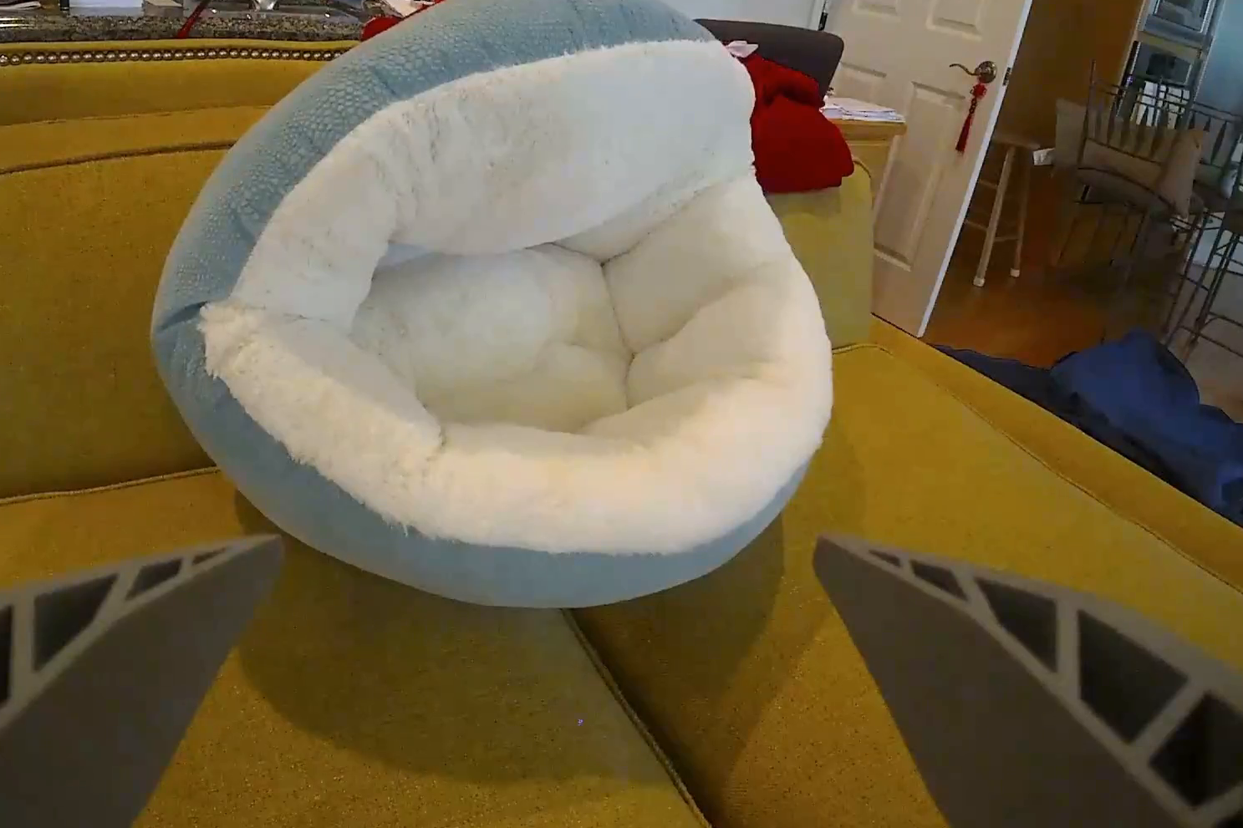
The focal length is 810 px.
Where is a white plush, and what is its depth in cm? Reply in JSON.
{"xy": [528, 316], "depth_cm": 63.6}
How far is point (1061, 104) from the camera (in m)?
3.002
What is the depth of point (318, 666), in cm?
44.4
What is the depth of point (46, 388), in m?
0.569
